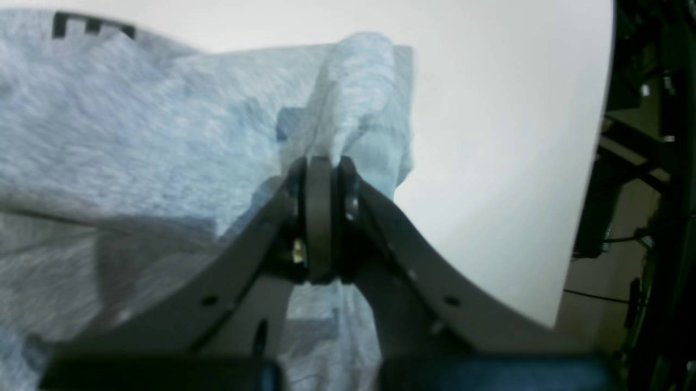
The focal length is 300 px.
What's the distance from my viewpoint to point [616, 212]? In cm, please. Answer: About 94.0 centimetres.
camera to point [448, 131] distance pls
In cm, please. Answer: Around 25.8 centimetres.
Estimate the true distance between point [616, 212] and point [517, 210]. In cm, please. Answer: ~92.7 centimetres
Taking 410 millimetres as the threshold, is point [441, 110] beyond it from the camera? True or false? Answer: False.
